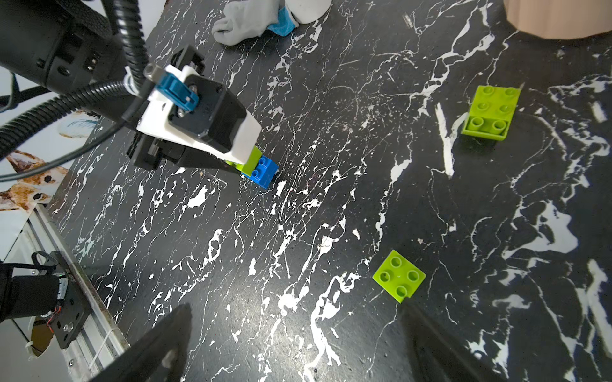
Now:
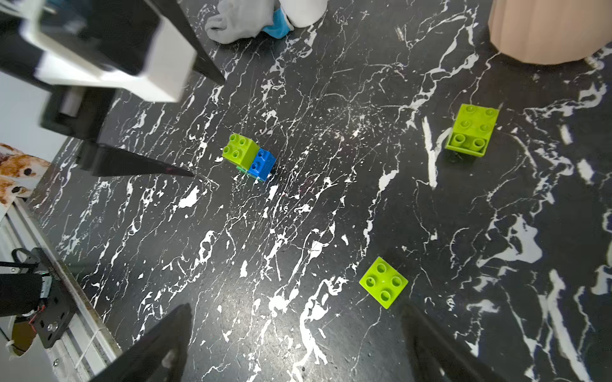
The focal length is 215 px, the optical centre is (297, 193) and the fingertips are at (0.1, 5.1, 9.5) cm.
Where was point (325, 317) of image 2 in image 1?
[337, 315]
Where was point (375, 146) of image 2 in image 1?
[385, 136]
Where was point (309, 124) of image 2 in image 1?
[316, 118]
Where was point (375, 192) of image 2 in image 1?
[387, 183]
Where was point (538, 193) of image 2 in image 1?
[570, 176]
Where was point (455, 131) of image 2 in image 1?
[472, 115]
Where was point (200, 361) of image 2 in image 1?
[209, 362]
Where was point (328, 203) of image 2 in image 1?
[337, 196]
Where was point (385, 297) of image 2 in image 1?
[402, 292]
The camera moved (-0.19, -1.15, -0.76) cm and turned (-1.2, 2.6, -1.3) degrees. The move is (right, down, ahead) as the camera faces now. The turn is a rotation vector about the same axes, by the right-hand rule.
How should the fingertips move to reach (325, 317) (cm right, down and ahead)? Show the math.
Match in image 1: (337, 315)
Lens distortion: small
Corrected for the turn = (337, 315) rotated by (1.2, -2.6, 1.3) degrees = (324, 309)
Shift in y = 309 - 317 = -8 px, too small to triangulate
Estimated depth ~ 22.9 cm
Right of the camera ~ 3.0 cm
Down from the camera ~ 12.4 cm
From the fingertips = (right, down, depth) - fingertips = (3.0, 12.4, 22.9) - (0.1, 5.1, 9.5) = (2.9, 7.3, 13.4) cm
Would the fingertips close on that exact spot? no
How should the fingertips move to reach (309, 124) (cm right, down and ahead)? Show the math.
Match in image 1: (316, 118)
Lens distortion: small
Corrected for the turn = (316, 118) rotated by (1.2, -2.6, 1.3) degrees = (308, 114)
Shift in y = 114 - 124 = -10 px
Pixels from centre = 114 - 193 = -79 px
Depth = (focal length * move down - pixels from centre * move ahead) / shift = (215 * (-1.15) - (-79) * (-0.76)) / (-10) = (-247.25 - 60.04) / (-10) = -307.29 / (-10) = 30.7 cm
Right of the camera ~ 1.7 cm
Down from the camera ~ -9.1 cm
From the fingertips = (right, down, depth) - fingertips = (1.7, -9.1, 30.7) - (0.1, 5.1, 9.5) = (1.6, -14.2, 21.2) cm
Would the fingertips close on that exact spot? no
